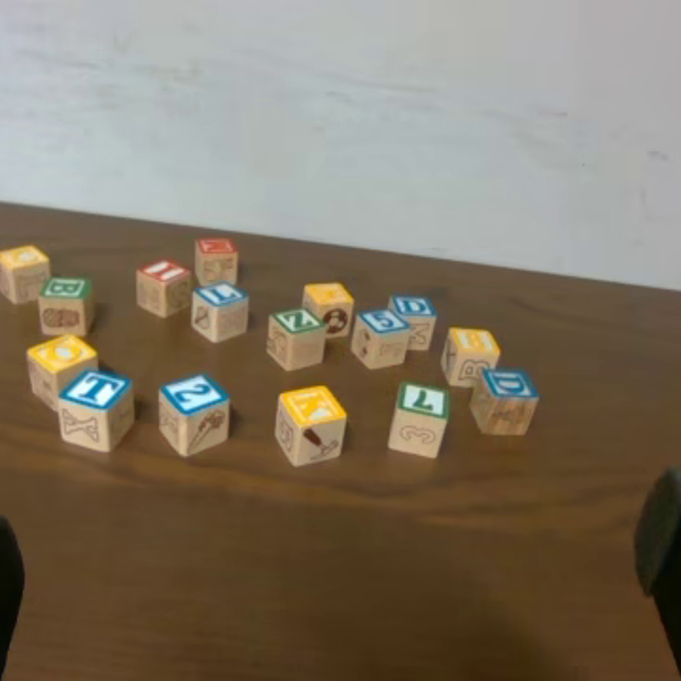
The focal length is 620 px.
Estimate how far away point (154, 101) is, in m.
0.55
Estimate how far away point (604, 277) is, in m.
0.62
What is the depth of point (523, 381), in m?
0.39
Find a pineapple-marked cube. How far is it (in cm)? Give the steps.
Position in the image: (63, 358)
Edges: (32, 387), (82, 340)
Size in the image = √((82 − 32)² + (387 − 340)²) = 69 px
Real size ≈ 3.9 cm
Distance = focal length × real size ÷ size in the image = 620 × 3.9 ÷ 69 = 35.0 cm
